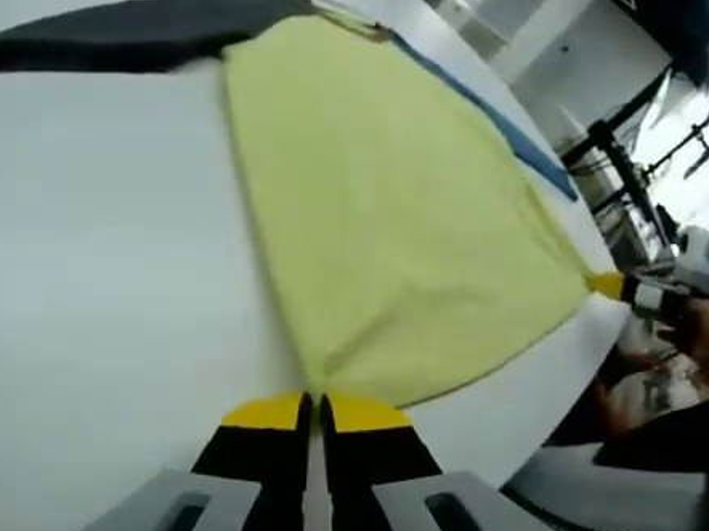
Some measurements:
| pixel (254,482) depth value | 6.2 centimeters |
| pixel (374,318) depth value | 16.1 centimeters |
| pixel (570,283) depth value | 32.3 centimeters |
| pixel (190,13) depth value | 20.5 centimeters |
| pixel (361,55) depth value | 30.7 centimeters |
